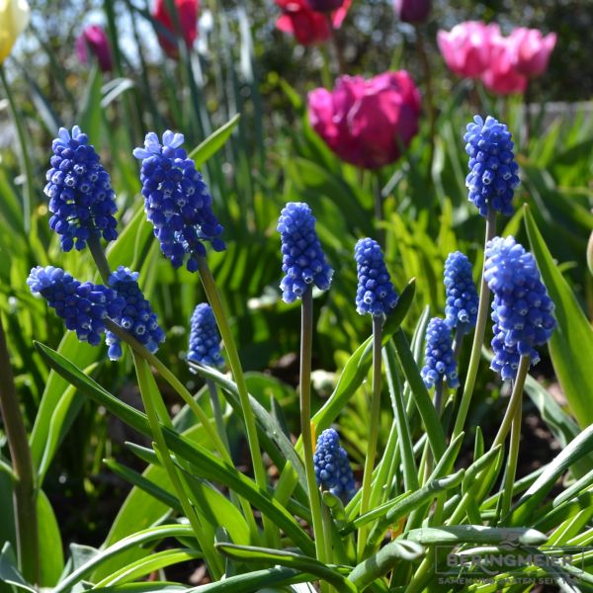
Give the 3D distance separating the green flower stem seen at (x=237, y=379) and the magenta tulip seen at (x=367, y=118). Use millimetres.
About 450 millimetres

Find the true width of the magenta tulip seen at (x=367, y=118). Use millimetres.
About 71 millimetres

